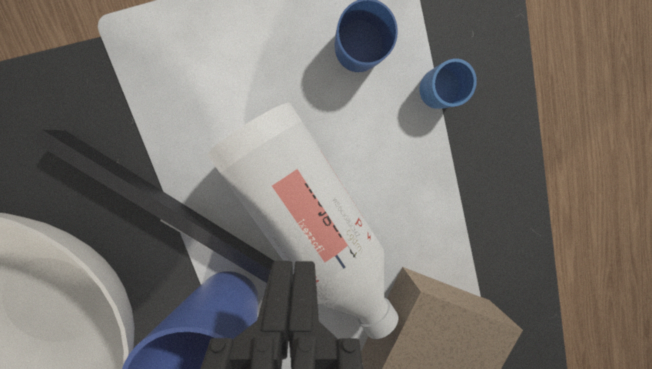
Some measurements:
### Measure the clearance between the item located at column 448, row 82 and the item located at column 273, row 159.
approximately 9.6 cm

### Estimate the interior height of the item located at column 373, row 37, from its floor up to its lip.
approximately 3.0 cm

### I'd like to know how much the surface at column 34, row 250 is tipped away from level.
approximately 11 degrees

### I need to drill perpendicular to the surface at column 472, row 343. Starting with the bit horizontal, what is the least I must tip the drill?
approximately 90 degrees

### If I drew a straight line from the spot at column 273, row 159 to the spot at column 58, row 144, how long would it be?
approximately 16.7 cm

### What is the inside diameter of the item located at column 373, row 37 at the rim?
approximately 4.0 cm

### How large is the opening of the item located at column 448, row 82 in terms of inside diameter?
approximately 3.0 cm

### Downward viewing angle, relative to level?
approximately 80 degrees

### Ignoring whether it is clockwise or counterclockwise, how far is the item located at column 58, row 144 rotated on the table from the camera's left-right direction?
approximately 36 degrees

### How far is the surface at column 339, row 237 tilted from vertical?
approximately 67 degrees

